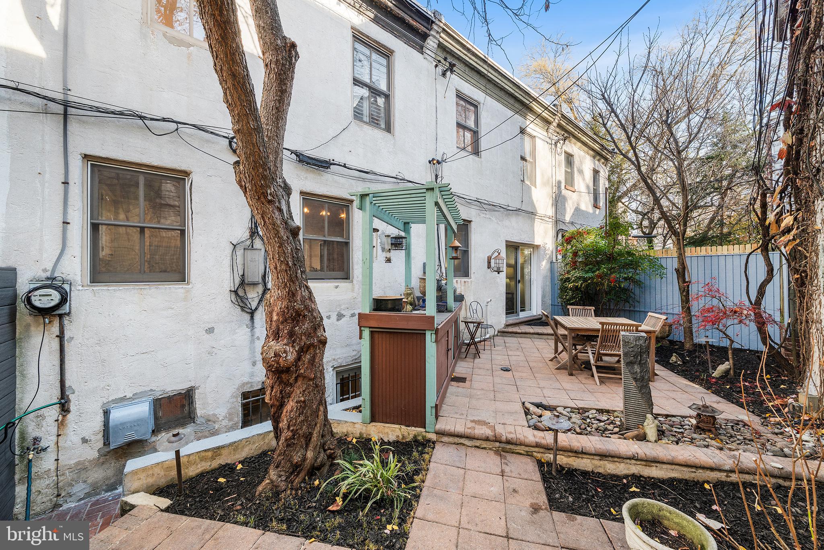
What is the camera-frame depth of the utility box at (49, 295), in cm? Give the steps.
Edge pixels: (22, 297), (70, 297)
True size parallel to the image plane ≈ 47.7 cm
Size in pixels = 70 - 22 = 48 px
Focal length ≈ 270 px
Distance from the camera = focal length × true size / size in pixels = 270 × 47.7 / 48 = 268.3 cm
